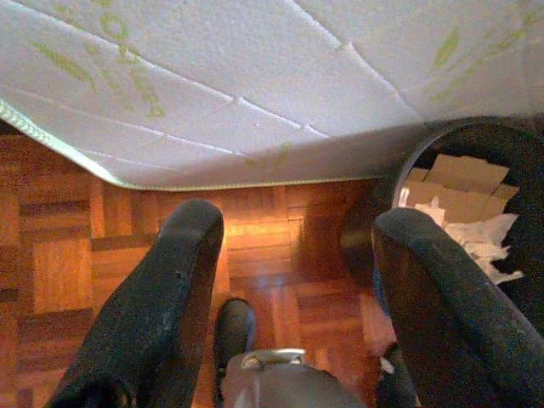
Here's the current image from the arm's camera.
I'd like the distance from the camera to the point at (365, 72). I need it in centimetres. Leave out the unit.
27.6
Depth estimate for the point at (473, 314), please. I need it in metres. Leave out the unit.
0.061
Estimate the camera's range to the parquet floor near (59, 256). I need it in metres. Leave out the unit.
0.616
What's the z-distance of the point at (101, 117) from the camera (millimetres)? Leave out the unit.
307
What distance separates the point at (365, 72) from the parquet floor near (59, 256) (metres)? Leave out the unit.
0.604
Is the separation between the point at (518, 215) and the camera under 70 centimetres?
Yes.
